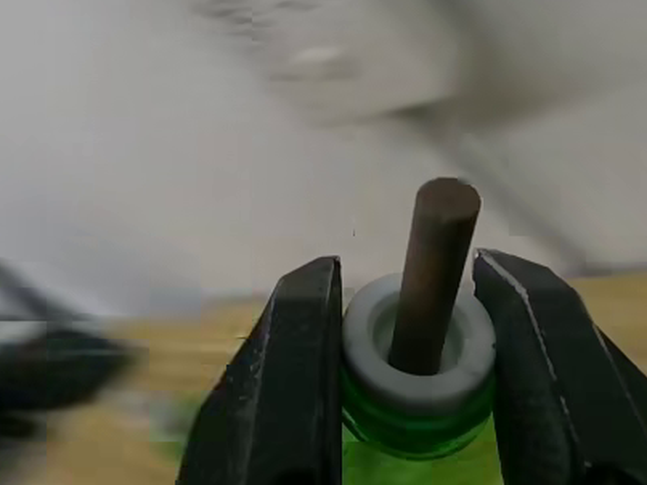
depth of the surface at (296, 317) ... 8 centimetres
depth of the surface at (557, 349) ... 7 centimetres
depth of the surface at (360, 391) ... 8 centimetres
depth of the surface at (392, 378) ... 8 centimetres
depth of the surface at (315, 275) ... 9 centimetres
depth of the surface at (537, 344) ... 7 centimetres
